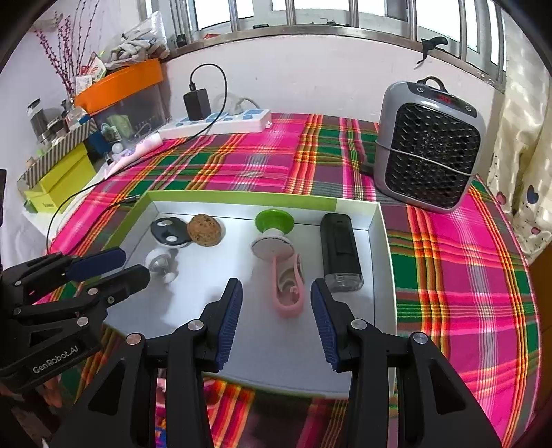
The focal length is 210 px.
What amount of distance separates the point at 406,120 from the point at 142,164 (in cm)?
42.1

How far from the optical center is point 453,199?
165mm

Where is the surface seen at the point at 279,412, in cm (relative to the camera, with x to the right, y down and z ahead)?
(0.3, 11.6, 9.9)

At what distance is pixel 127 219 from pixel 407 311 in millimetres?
271

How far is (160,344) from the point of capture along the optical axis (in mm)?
67

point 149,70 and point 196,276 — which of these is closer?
point 196,276

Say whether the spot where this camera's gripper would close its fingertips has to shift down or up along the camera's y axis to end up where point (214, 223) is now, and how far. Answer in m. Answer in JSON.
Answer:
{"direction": "up", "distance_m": 0.043}

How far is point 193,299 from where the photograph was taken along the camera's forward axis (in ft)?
0.516

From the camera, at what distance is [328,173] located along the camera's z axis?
25.6 cm

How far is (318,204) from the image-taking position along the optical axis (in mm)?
177

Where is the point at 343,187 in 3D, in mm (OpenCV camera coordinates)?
(80, -51, 236)

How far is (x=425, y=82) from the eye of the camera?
0.146 m

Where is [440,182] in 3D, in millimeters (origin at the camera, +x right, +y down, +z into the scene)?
(170, -49, 164)

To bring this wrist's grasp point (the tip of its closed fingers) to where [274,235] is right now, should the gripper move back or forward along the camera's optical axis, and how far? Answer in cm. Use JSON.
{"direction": "forward", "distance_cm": 2.4}

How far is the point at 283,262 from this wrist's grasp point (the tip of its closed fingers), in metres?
0.032

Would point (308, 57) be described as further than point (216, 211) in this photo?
Yes

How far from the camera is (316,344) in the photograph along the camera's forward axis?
0.128 m

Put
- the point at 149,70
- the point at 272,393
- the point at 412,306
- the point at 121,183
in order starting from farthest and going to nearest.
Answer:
the point at 149,70
the point at 121,183
the point at 412,306
the point at 272,393

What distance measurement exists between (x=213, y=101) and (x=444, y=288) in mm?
622

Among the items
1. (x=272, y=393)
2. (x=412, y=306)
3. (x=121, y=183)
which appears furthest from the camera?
(x=121, y=183)

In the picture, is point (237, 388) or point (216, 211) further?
point (216, 211)

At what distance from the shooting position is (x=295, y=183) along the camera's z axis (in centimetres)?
24.6

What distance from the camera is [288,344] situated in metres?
0.130

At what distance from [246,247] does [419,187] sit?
0.185m

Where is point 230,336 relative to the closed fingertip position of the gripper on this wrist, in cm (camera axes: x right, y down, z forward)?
(-2.0, 1.0, -4.6)

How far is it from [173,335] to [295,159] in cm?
26.1

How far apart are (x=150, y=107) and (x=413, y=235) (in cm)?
65.2
